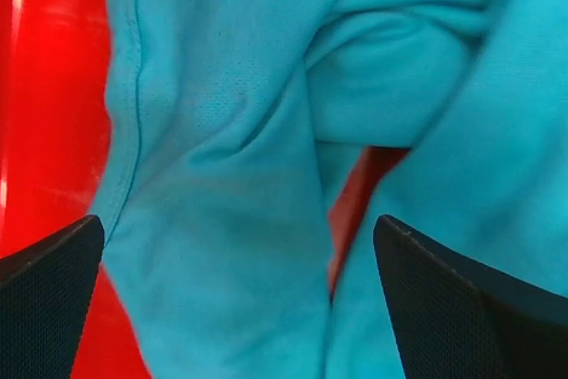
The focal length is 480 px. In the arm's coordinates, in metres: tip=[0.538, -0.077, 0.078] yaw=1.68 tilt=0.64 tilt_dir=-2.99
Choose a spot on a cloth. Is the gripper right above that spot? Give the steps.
Cloth: pixel (307, 16)
Where the gripper would land: (239, 204)
Gap right in the picture: about 0.022 m
Gap up in the picture: about 0.064 m
Picture right, in the arm's axes = (cos(yaw), sin(yaw)) = (cos(1.68), sin(1.68)) = (-0.109, 0.994)
Picture up, in the arm's axes = (-sin(yaw), cos(yaw)) = (-0.994, -0.109)
Move = gap right * picture right + gap up * picture up = 0.022 * (-0.109, 0.994) + 0.064 * (-0.994, -0.109) = (-0.066, 0.015) m
New position = tip + move = (0.538, -0.077) + (-0.066, 0.015) = (0.472, -0.062) m
Length of the move = sqrt((-0.066)^2 + 0.015^2) = 0.068 m
Lined up (within 0.02 m)? 0.068 >= 0.02, so no
